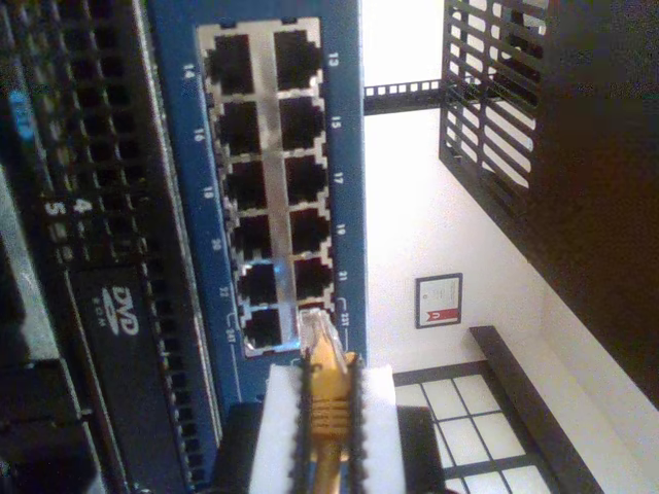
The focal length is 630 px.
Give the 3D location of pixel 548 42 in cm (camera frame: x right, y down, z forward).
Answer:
(12.6, -12.0, 37.7)

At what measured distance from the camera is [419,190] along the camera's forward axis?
4156 millimetres

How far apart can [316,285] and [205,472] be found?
2.50 inches

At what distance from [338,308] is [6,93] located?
0.313 ft

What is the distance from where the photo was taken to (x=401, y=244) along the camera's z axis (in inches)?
171.38

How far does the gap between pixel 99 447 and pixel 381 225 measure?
410.2 cm

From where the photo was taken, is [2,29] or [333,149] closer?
[2,29]

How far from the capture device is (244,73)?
0.458 ft

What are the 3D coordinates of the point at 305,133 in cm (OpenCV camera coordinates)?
(-0.8, -2.7, 14.9)

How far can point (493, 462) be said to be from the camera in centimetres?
388.9

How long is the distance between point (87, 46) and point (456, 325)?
4886 mm

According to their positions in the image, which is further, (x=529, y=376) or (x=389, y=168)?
(x=529, y=376)

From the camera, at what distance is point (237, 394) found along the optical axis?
18.1cm

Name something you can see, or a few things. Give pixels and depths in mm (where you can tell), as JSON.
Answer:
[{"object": "blue switch", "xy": [211, 270], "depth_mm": 160}, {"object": "cable", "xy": [325, 411]}, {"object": "clear plug", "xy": [315, 331]}, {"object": "port block", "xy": [269, 185], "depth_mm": 152}]

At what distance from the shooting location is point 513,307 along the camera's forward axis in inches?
191.16

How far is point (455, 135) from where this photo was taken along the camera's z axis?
1.941ft

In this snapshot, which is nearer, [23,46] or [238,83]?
[23,46]

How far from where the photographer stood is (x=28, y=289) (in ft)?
0.455
